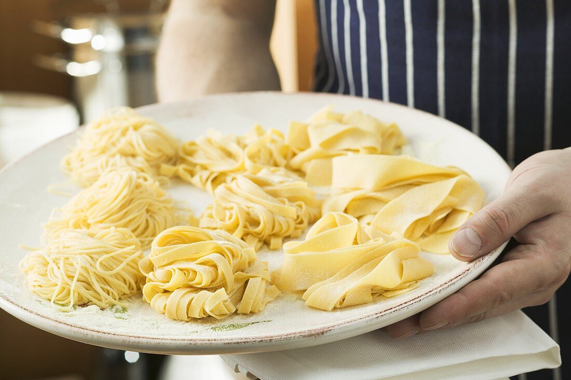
object length the fresh pasta at (405, 197) ... 10.8 cm
nearest to cam (the fresh pasta at (405, 197)|the pasta nest at (204, 275)) ... The pasta nest
the pasta nest at (204, 275) length estimate ... 8.9 cm
